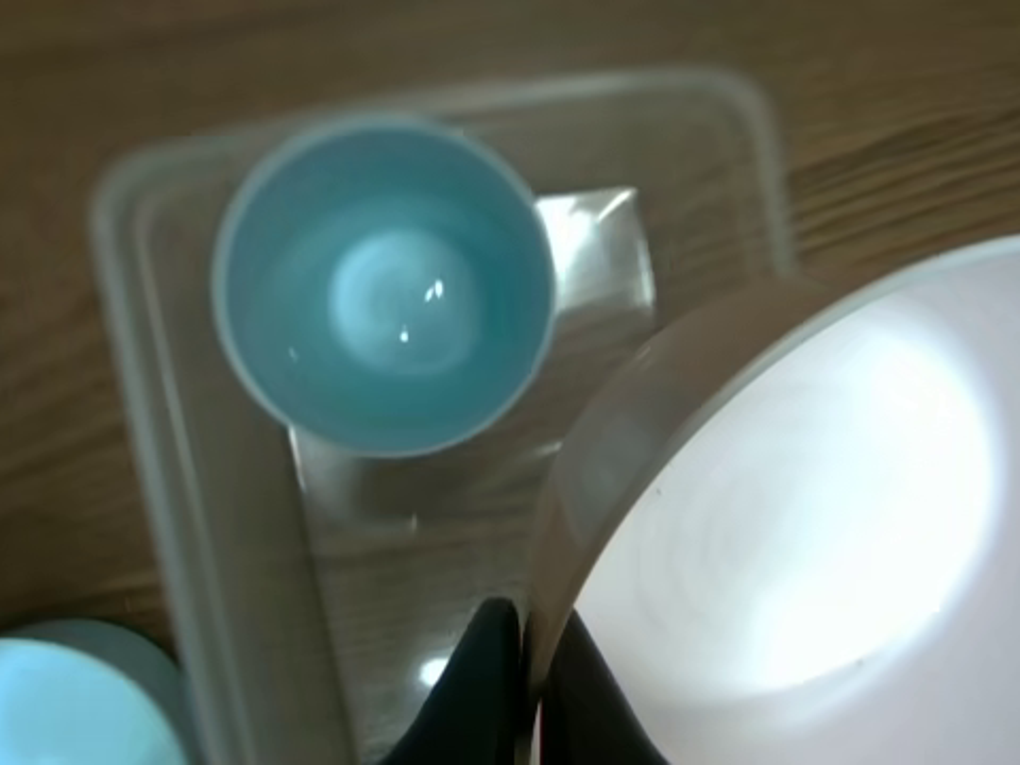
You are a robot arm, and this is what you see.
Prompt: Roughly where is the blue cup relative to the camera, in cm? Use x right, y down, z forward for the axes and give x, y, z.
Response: (-3.7, -2.6, 16.9)

